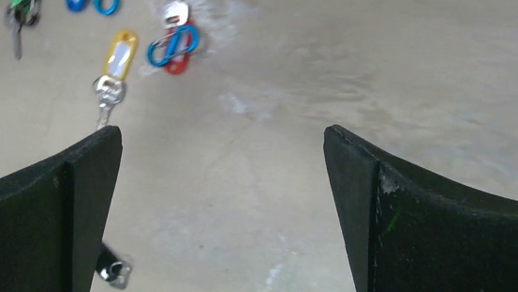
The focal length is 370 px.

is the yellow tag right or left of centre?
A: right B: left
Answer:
B: left
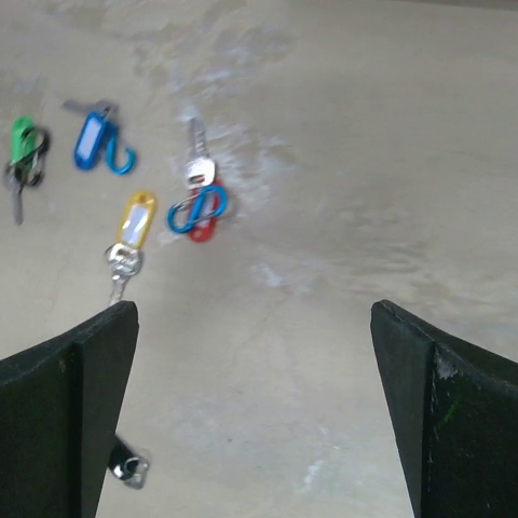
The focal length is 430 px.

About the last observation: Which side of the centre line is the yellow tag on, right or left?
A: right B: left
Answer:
B: left
